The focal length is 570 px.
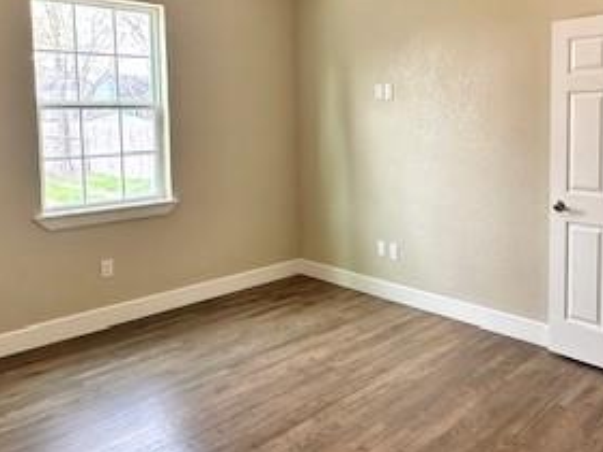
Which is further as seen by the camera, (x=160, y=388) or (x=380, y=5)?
(x=380, y=5)

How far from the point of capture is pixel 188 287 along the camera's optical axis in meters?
4.65

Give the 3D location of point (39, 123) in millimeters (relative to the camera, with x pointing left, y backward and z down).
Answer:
(1594, -3833, -675)

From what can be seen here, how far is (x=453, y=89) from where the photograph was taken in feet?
12.3

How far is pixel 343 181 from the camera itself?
4787 millimetres

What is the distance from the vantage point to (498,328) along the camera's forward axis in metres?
3.72

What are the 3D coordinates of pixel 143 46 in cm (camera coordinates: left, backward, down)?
(111, -425, -133)

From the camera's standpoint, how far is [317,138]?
195 inches

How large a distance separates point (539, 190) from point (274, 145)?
2.39m

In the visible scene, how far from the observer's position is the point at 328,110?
4.79 meters

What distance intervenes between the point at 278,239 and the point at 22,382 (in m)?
2.21

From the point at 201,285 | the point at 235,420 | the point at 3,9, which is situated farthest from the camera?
the point at 201,285

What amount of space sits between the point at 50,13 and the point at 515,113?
304cm

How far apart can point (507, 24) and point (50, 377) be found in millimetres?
3356

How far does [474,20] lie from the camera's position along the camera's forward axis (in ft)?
11.5

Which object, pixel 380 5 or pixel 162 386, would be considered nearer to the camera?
pixel 162 386

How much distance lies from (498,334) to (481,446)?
1276 millimetres

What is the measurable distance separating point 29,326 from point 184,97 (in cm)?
181

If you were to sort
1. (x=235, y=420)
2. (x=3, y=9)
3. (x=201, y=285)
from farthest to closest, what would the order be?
(x=201, y=285), (x=3, y=9), (x=235, y=420)

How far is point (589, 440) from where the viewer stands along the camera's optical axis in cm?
251

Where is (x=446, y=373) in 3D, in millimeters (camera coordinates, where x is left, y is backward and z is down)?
(-832, -3230, 801)

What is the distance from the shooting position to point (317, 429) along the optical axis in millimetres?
2796

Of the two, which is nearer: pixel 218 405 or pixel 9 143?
pixel 218 405
